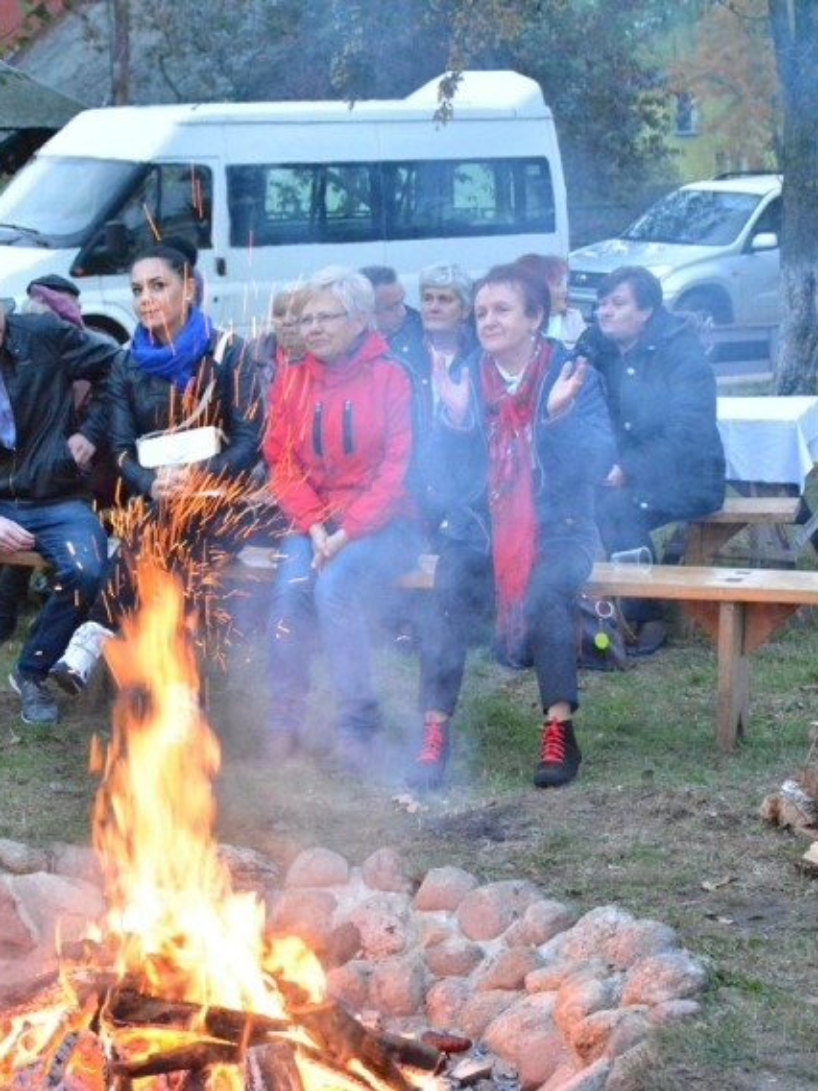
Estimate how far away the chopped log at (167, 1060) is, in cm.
390.4
